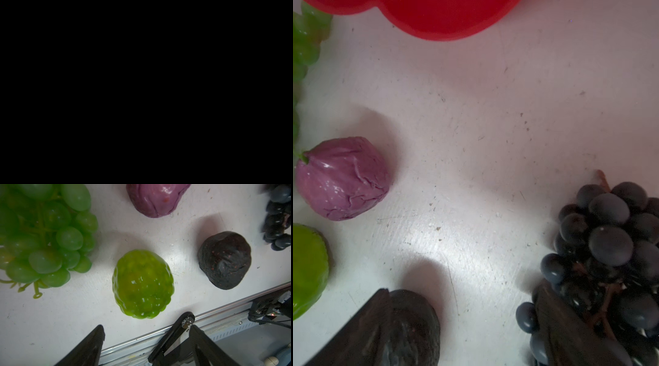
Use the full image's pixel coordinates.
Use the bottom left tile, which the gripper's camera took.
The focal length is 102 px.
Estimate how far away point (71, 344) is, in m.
0.188
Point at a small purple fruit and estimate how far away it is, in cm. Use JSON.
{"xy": [157, 198], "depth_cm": 8.2}
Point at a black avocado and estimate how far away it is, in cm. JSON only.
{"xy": [224, 259], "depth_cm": 12.1}
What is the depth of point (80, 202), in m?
0.074
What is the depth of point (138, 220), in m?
0.126
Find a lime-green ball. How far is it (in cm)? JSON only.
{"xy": [143, 285], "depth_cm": 9.5}
